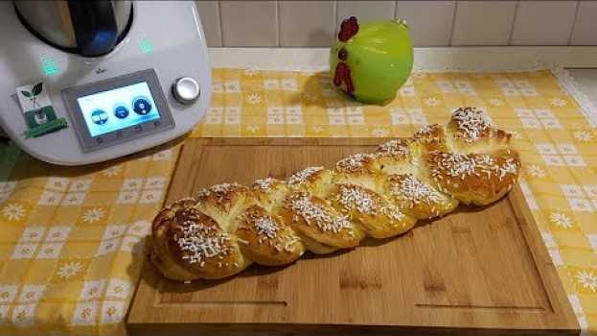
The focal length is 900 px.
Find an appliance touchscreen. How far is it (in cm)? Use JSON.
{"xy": [118, 108], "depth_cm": 104.3}
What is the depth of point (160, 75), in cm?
107.2
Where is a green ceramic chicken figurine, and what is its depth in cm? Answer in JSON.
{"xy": [371, 60], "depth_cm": 115.4}
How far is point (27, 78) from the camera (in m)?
1.00
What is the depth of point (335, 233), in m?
0.93
